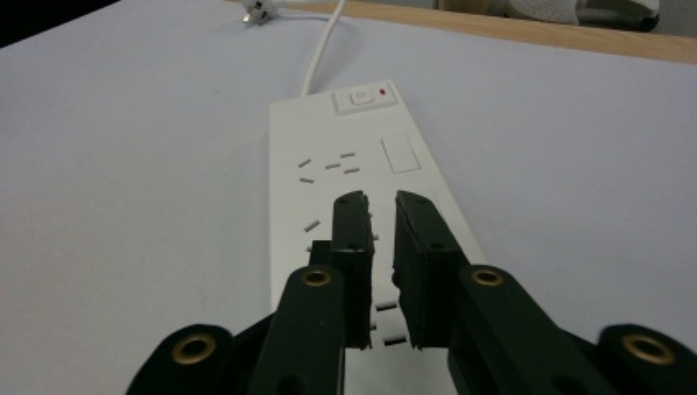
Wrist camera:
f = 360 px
Q1. What's the depth of the white power strip at (362, 173) in this frame? Roughly is fine.
A1. 0.18 m

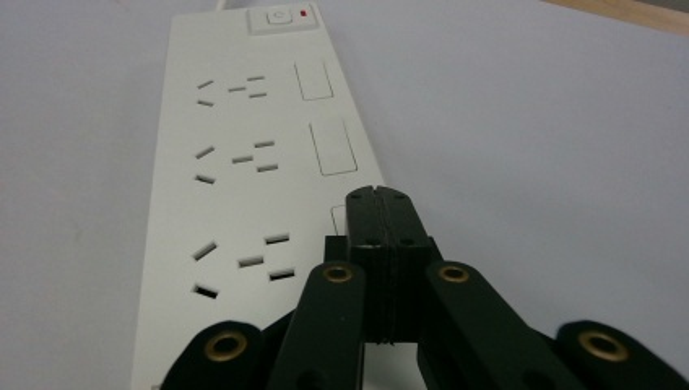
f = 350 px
Q2. What's the depth of the spot at pixel (610, 41) in this frame? Roughly is fine.
A2. 0.23 m

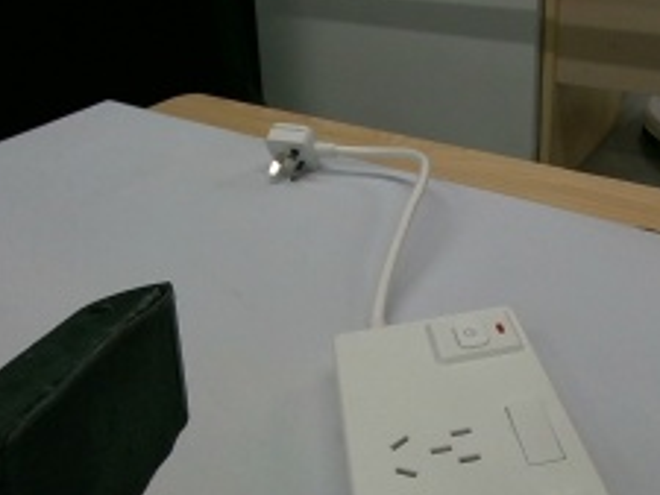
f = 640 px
Q3. What's the depth of the strip at (491, 484) in this frame? Roughly is fine.
A3. 0.21 m

